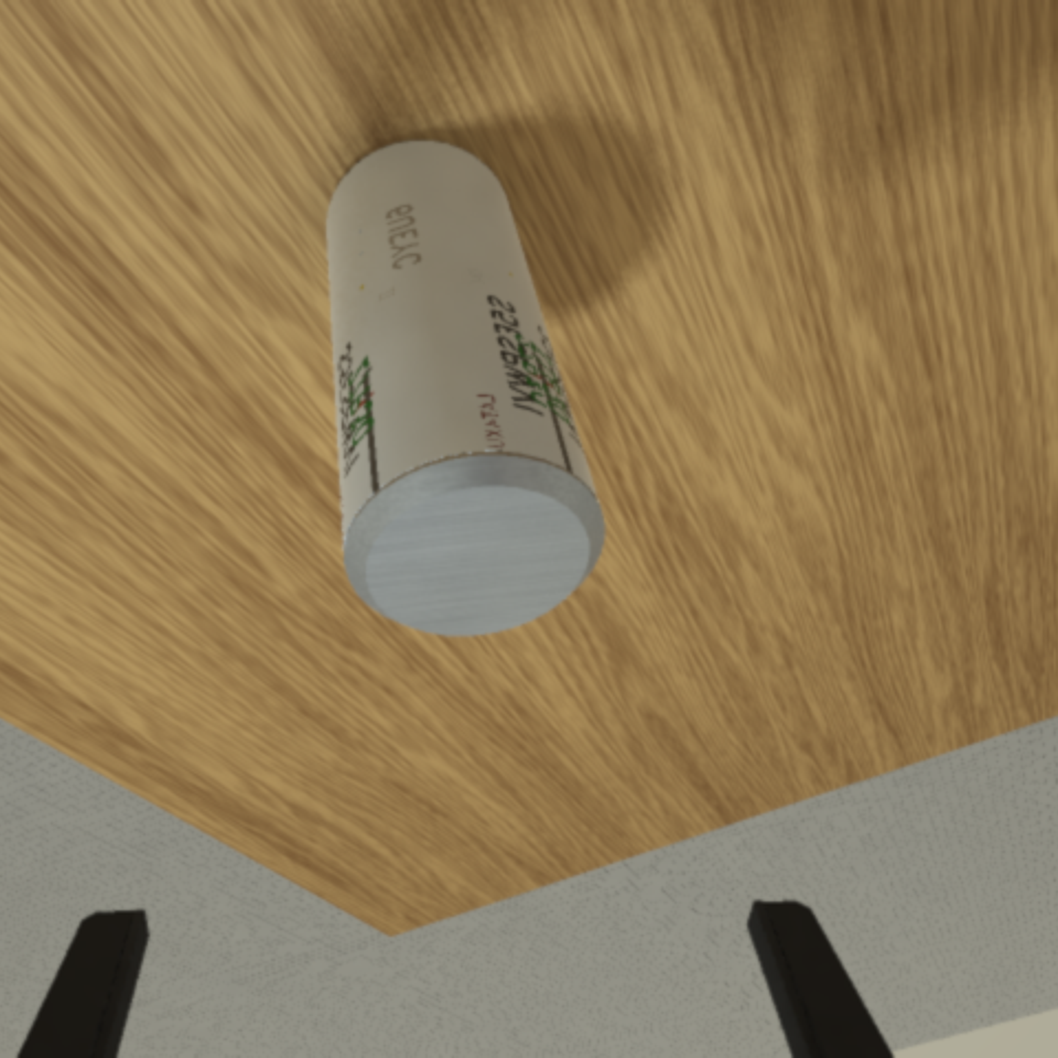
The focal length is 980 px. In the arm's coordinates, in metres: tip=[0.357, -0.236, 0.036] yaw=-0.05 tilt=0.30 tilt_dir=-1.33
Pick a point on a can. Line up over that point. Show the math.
Can: at (448, 402)
Spot straight below the gripper: (410, 528)
Gap right in the picture ~ 0.009 m
Gap up in the picture ~ 0.013 m
Picture right, in the arm's axes = (cos(yaw), sin(yaw)) = (cos(-0.05), sin(-0.05)) = (0.999, -0.050)
Picture up, in the arm's axes = (-sin(yaw), cos(yaw)) = (0.050, 0.999)
Move = gap right * picture right + gap up * picture up = 0.009 * (0.999, -0.050) + 0.013 * (0.050, 0.999) = (0.010, 0.013) m
Goal = tip + move = (0.357, -0.236) + (0.010, 0.013) = (0.367, -0.223) m
Length of the move = sqrt(0.010**2 + 0.013**2) = 0.016 m
Lined up to begin with (within 0.02 m)? 0.016 < 0.02, so yes
